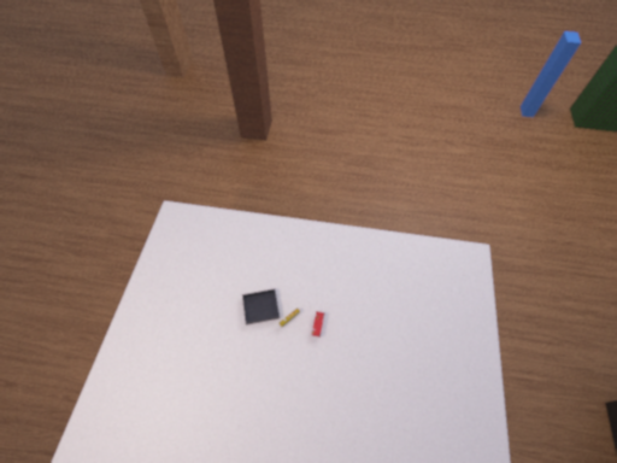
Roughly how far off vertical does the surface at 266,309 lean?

89°

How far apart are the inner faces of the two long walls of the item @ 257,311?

0.073 meters

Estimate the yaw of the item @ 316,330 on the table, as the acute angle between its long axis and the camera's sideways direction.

78°

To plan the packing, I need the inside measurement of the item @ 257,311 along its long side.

0.083 meters

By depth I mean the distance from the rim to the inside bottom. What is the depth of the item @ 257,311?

0.012 meters

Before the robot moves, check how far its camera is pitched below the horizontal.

59°

